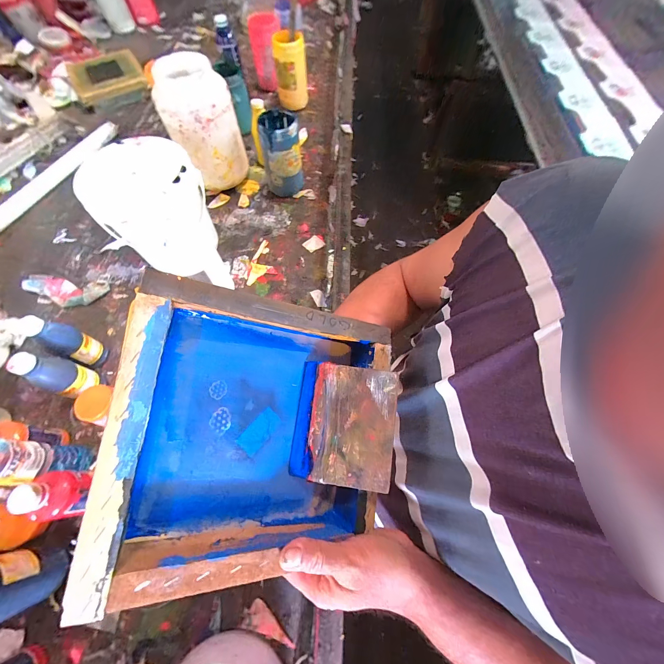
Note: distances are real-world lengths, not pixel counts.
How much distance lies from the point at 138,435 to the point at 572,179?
394 millimetres

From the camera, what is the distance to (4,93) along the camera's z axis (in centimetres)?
85.3

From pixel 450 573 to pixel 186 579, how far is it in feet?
0.809

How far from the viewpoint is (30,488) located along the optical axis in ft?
1.199

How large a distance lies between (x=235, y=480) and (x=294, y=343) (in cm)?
14.9

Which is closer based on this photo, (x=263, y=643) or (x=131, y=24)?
(x=263, y=643)

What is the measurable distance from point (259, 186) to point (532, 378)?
2.642ft

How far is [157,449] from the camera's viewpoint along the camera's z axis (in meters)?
0.254

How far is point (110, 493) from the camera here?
20.6 centimetres

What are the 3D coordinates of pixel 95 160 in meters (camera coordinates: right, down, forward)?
(-0.451, -0.326, 0.544)

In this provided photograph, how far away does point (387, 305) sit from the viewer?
0.421 metres

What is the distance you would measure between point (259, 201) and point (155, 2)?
1.276 meters

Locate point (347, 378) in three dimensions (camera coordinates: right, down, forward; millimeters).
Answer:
(17, 50, 304)

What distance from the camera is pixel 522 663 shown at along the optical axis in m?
0.256

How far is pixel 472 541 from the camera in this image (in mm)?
262

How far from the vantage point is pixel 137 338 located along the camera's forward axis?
8.70 inches

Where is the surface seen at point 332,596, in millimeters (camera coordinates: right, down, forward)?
(0, 241, 261)

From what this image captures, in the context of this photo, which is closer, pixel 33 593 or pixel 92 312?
pixel 33 593

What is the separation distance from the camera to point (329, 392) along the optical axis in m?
0.305

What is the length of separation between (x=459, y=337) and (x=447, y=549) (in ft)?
0.698

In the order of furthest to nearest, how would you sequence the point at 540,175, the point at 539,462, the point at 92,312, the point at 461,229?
the point at 92,312 > the point at 461,229 > the point at 540,175 > the point at 539,462

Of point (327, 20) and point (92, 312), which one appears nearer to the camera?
point (92, 312)

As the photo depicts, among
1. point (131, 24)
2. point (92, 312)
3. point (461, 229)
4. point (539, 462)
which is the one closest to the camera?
point (539, 462)
